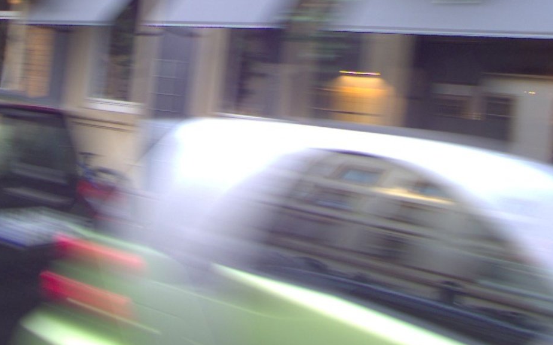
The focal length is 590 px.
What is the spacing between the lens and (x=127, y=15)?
9.38 meters

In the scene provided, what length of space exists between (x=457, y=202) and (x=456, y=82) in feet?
17.1

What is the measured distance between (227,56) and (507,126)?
10.8 ft

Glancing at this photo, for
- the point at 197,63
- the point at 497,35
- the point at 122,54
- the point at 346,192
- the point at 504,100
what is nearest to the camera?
the point at 346,192

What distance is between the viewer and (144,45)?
24.9 ft

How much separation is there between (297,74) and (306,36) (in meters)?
0.42

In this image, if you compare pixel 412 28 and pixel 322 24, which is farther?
pixel 322 24

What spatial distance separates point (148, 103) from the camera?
24.7 ft

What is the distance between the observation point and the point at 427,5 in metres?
5.32

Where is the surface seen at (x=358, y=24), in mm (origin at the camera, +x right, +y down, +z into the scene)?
(723, -1269, 5264)

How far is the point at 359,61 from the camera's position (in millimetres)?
6287

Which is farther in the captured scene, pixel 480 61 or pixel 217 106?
pixel 217 106

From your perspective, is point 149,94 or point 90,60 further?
point 90,60

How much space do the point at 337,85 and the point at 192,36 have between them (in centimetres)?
188

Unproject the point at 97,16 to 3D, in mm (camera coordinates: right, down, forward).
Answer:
(-2135, -1794, 6800)

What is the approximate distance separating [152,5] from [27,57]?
2395 mm

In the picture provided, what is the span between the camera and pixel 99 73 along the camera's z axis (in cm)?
843

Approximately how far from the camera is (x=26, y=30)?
8.38 metres

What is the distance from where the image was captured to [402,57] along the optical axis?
20.3 ft

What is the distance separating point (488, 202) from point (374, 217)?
891 mm

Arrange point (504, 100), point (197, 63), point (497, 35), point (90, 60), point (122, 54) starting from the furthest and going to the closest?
point (122, 54)
point (90, 60)
point (197, 63)
point (504, 100)
point (497, 35)

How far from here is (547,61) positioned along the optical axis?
33.4ft

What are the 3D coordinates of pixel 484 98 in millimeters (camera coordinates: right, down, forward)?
(2197, -759, 6451)
